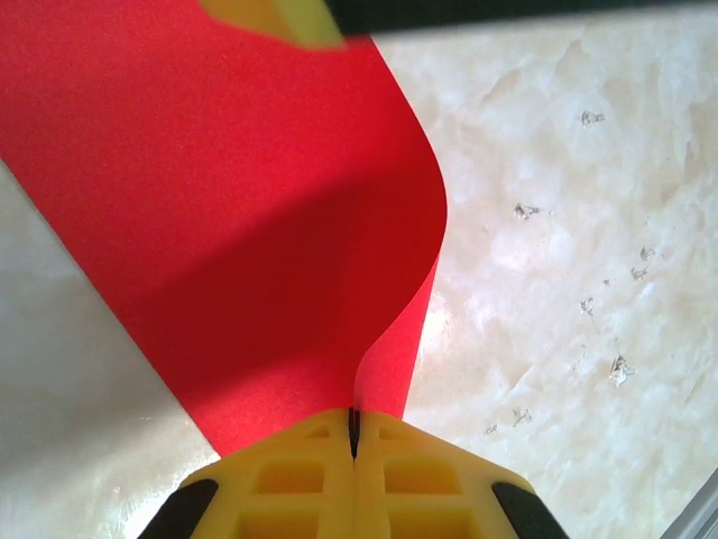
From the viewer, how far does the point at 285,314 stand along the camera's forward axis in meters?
0.129

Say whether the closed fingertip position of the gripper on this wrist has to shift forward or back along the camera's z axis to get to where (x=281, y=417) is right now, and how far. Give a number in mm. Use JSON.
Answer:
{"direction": "forward", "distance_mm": 36}

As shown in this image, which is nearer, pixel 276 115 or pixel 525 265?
pixel 276 115

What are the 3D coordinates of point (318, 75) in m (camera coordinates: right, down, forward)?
(-0.010, -0.058, 0.129)

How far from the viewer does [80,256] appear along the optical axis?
4.17 inches

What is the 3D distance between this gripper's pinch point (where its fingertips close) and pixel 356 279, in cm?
5.4

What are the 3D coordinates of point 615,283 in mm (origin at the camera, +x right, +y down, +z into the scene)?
(119, 5, 197)

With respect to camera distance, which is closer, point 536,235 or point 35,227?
point 35,227

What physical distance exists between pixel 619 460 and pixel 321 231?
0.616 feet

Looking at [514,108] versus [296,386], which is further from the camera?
[514,108]

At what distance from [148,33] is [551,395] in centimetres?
19.0

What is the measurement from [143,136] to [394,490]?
0.099 metres

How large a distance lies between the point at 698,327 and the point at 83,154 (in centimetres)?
28.3

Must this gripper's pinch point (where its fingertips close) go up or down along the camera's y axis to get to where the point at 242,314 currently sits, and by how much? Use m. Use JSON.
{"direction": "up", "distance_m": 0.023}

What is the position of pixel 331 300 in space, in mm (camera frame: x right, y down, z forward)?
(-6, 8, 134)

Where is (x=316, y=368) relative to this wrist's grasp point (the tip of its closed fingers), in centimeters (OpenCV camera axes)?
(-1.1, -0.5, 4.0)

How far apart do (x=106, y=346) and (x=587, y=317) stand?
0.183 m

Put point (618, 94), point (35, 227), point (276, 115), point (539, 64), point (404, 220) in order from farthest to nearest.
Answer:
point (618, 94), point (539, 64), point (404, 220), point (276, 115), point (35, 227)

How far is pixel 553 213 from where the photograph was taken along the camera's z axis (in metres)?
0.177

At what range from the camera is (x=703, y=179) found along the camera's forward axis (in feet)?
0.730

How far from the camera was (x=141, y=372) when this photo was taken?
115 mm

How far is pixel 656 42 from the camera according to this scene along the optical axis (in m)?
0.198

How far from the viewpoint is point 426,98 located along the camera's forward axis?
14.7cm

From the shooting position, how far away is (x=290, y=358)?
130 millimetres

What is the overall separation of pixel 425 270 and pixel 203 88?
3.41 inches

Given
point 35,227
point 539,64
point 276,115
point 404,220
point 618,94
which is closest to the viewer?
point 35,227

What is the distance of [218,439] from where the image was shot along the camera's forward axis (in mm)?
123
